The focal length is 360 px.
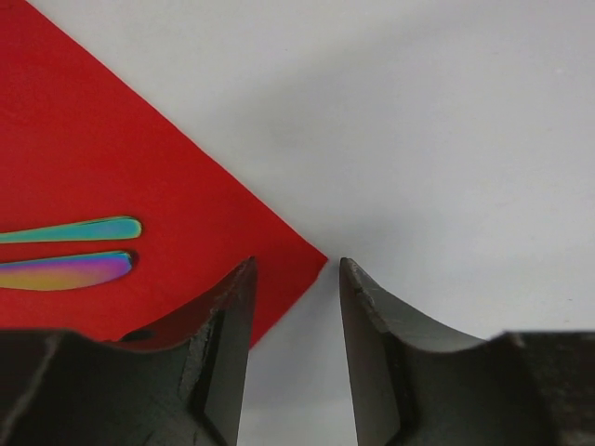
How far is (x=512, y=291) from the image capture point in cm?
14.3

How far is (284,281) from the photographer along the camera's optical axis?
0.159 m

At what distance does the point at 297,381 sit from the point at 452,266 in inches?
3.47

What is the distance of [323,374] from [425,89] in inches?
5.05

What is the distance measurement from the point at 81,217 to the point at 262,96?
0.104 metres

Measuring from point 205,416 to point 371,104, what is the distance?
11.5 cm

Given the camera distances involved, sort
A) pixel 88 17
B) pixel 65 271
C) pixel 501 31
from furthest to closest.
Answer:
pixel 65 271
pixel 88 17
pixel 501 31

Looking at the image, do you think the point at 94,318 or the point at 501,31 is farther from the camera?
the point at 94,318

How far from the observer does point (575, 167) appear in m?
0.129

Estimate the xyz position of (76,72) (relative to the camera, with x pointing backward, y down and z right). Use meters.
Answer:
(-0.155, -0.066, -0.096)

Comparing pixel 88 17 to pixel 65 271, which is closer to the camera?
pixel 88 17

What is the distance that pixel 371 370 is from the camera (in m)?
0.084

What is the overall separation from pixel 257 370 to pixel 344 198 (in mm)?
92

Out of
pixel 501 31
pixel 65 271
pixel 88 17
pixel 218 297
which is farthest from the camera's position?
pixel 65 271

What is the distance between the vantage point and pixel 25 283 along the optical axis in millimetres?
183

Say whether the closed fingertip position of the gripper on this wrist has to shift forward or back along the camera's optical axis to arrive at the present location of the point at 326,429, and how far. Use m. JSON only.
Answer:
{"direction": "forward", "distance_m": 0.023}

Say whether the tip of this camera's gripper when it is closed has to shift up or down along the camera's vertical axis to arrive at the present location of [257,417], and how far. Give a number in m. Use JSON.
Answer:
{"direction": "down", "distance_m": 0.077}

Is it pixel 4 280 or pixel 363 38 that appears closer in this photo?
pixel 363 38

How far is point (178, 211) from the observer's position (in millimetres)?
160

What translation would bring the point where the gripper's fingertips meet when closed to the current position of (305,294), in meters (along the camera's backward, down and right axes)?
(-0.010, 0.012, 0.004)

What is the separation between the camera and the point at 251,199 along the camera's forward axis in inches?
6.03

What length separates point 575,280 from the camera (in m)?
0.138

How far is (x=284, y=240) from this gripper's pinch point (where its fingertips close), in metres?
0.014

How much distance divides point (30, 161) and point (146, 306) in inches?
3.42

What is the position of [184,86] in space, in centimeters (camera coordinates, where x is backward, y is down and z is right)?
(-14.8, -5.7, -4.8)

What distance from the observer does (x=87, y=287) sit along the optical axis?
0.178 m

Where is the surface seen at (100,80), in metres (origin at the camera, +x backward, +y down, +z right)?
(-0.154, -0.062, -0.085)
